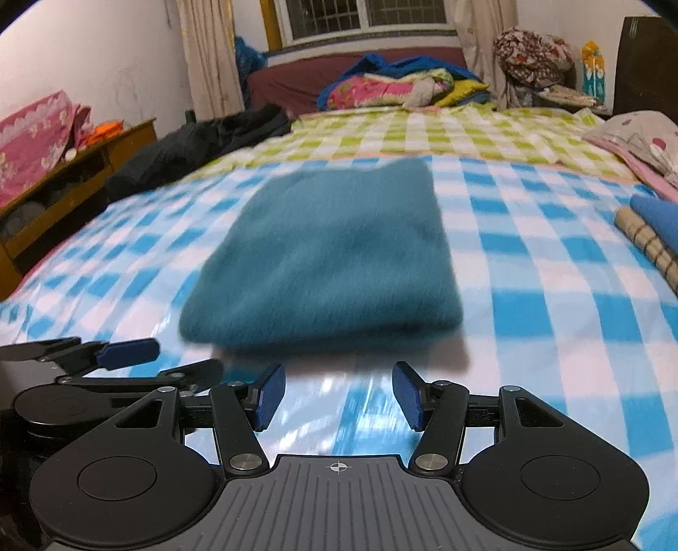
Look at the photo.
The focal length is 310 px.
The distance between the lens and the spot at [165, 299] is 32.8 cm.
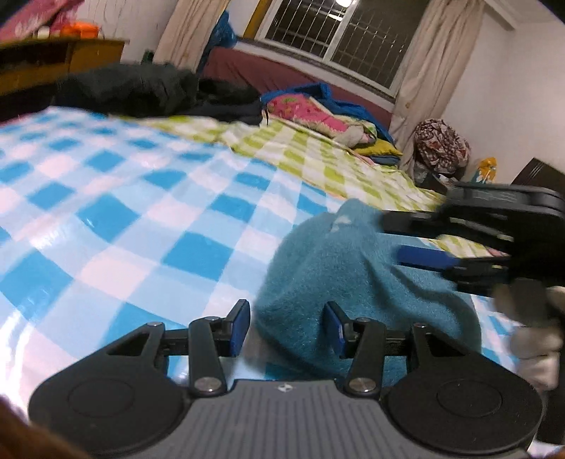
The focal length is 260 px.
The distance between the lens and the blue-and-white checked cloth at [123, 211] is 23.8 cm.
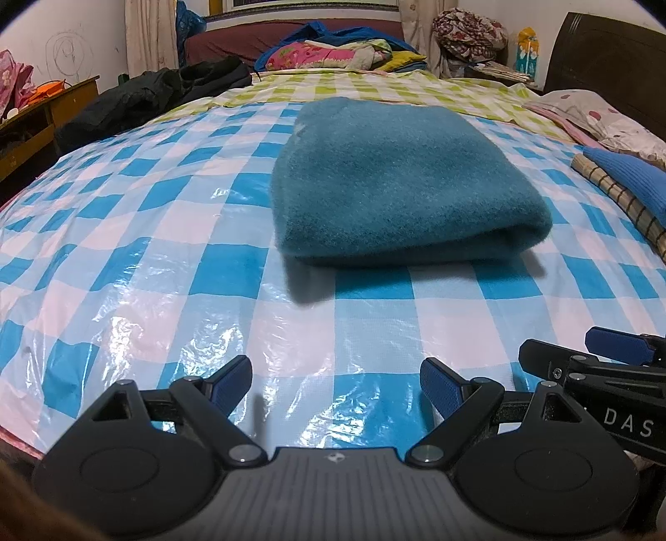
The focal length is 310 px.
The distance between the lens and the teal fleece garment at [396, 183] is 22.1 cm.
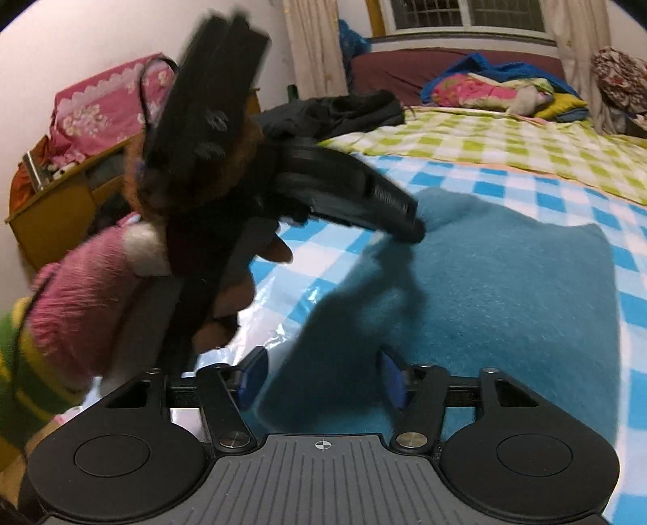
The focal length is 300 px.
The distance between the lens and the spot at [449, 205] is 26.1 cm.
